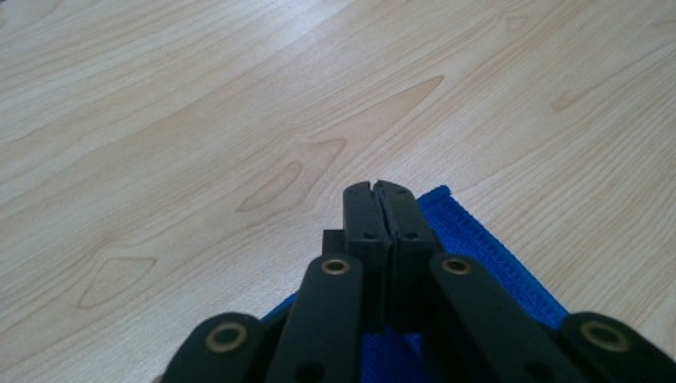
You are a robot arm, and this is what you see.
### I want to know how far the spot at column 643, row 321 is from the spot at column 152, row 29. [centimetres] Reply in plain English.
From the spot at column 643, row 321 to the spot at column 152, row 29 it is 28.1 cm.

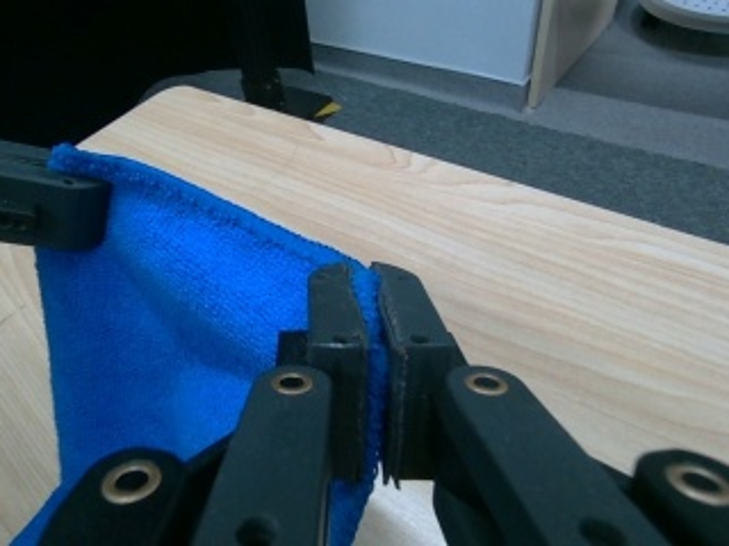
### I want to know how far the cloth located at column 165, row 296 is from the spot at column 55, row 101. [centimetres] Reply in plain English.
From the cloth located at column 165, row 296 to the spot at column 55, row 101 it is 113.8 cm.

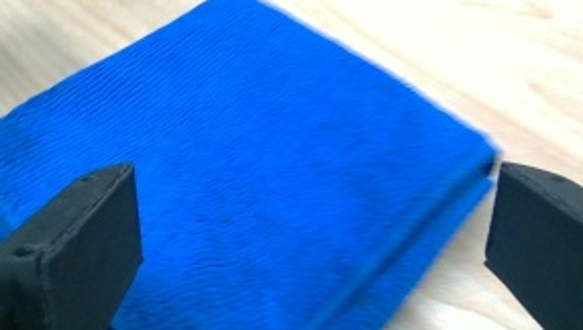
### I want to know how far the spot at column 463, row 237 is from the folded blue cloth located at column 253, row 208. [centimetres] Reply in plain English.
From the spot at column 463, row 237 to the folded blue cloth located at column 253, row 208 it is 7.5 cm.

